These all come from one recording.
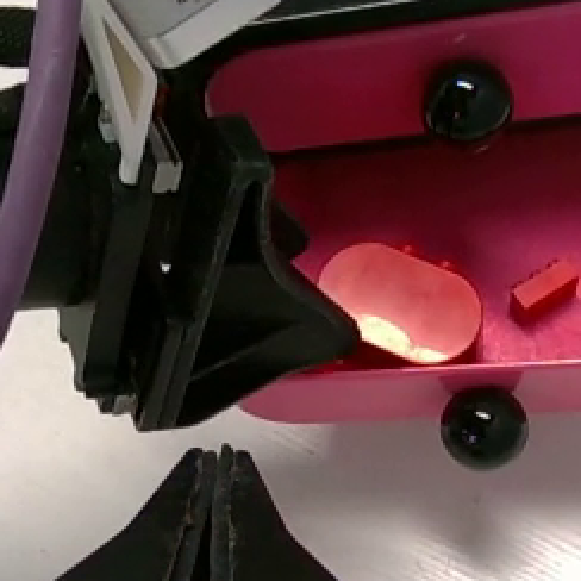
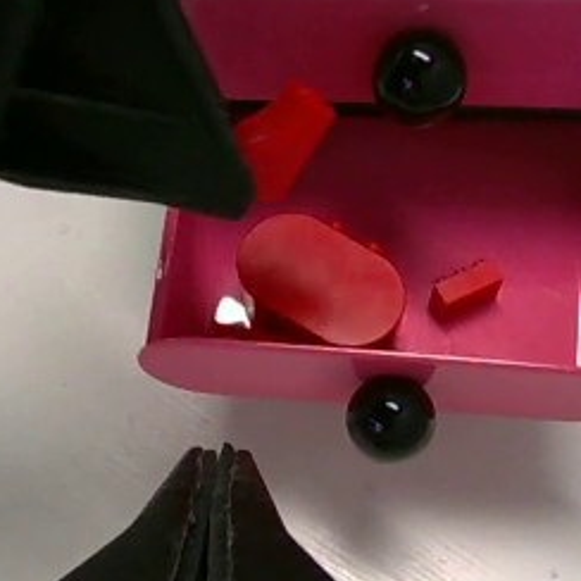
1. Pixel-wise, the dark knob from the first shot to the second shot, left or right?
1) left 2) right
1) left
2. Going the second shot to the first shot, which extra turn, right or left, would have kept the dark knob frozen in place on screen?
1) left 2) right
2) right
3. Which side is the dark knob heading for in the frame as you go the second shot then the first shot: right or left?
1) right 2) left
1) right
